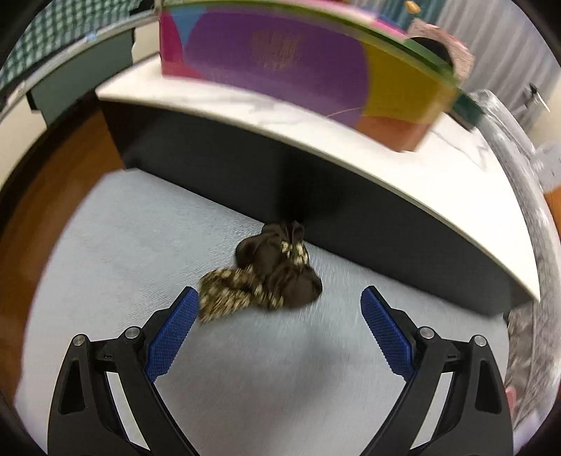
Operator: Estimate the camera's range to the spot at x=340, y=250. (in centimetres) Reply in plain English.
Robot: Maybe 18.4cm.
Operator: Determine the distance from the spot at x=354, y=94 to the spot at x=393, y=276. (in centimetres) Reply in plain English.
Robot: Looks like 16.3cm.
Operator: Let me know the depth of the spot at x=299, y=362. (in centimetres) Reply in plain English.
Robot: About 14.4cm.
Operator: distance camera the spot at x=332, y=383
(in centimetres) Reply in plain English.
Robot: 13.8cm from the camera.
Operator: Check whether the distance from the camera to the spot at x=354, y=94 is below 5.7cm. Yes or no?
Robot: no
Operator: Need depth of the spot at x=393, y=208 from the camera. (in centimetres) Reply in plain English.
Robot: Somewhere near 12.5cm.
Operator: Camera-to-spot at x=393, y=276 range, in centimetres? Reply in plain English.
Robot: Depth: 18.5cm.
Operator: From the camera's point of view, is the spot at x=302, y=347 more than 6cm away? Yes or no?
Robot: yes
